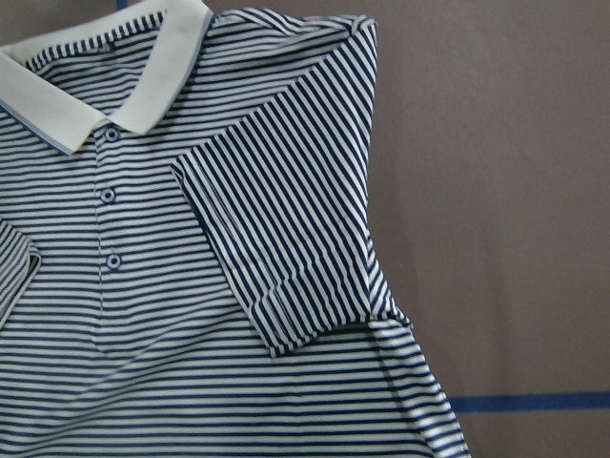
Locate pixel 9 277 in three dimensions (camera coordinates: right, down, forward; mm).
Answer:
(-217, 36, 321)

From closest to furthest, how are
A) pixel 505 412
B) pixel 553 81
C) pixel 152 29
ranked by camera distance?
pixel 505 412
pixel 553 81
pixel 152 29

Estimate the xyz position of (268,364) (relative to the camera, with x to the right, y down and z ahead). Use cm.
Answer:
(-2.4, 8.6, 27.7)

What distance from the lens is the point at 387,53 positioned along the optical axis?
29.8 cm

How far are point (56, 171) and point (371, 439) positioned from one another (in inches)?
11.25

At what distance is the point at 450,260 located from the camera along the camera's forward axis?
27.2 cm

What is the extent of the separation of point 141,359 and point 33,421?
0.089 meters

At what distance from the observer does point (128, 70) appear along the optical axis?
1.075ft

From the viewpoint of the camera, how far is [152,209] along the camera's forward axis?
1.010 feet

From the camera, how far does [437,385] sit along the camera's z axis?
0.839ft

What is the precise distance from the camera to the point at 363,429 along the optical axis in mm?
261

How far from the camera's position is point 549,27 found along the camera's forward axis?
0.280 meters

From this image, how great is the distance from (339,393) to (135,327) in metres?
0.140

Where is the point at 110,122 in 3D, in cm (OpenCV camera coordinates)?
(-14.4, -7.7, 32.3)

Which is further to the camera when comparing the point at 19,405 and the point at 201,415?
the point at 19,405

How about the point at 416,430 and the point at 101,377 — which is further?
the point at 101,377

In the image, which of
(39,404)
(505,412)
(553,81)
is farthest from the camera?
(39,404)

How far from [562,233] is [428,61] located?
137 mm

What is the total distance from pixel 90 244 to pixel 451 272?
24.6cm

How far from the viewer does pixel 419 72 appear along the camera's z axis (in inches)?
11.50

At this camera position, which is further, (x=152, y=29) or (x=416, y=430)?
(x=152, y=29)

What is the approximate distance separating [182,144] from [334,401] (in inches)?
7.83

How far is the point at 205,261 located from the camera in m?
0.295
